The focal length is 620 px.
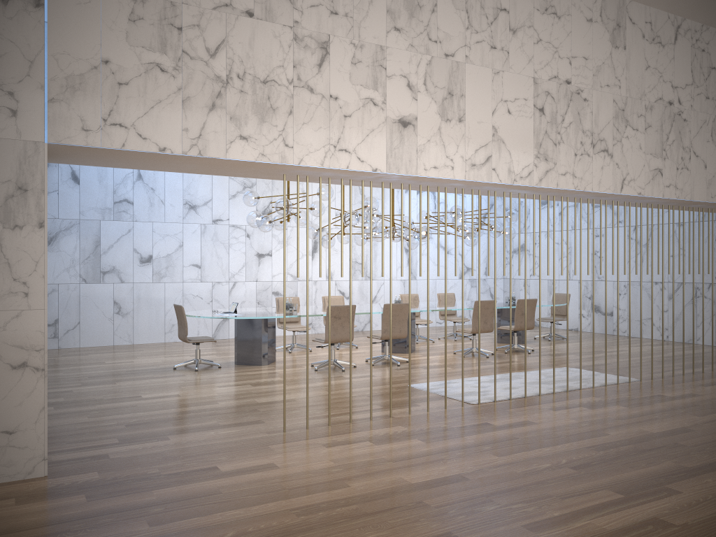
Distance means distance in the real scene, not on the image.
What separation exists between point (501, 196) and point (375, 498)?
4.97 metres

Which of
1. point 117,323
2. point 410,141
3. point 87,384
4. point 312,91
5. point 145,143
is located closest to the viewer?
point 145,143

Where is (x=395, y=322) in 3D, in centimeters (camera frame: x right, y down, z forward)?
(60, 87, 993)

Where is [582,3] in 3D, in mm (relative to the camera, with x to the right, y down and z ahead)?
(2718, -3210, 7521)

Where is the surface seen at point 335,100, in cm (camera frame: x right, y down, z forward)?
(-21, -159, 585)

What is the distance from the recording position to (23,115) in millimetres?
4565

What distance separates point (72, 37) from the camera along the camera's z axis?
4725 mm

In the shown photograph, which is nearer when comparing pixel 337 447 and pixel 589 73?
pixel 337 447

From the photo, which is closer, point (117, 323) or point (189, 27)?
point (189, 27)

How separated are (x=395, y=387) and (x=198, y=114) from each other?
14.6 ft

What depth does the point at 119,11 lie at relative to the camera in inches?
193

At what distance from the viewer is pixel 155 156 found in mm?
5252

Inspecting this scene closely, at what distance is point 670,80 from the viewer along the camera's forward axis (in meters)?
8.38

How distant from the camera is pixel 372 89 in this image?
605 cm

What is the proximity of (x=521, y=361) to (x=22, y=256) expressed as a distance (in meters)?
7.97

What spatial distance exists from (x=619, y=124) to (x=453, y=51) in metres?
2.71

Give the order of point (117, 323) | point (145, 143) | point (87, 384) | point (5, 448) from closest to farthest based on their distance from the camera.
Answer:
point (5, 448), point (145, 143), point (87, 384), point (117, 323)

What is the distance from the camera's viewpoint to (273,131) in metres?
5.54

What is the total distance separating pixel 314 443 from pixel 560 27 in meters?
5.52

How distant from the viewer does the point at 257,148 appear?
5.47 m

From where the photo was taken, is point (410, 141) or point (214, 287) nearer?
point (410, 141)

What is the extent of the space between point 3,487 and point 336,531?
8.25 feet

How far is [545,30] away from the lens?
7.21 metres
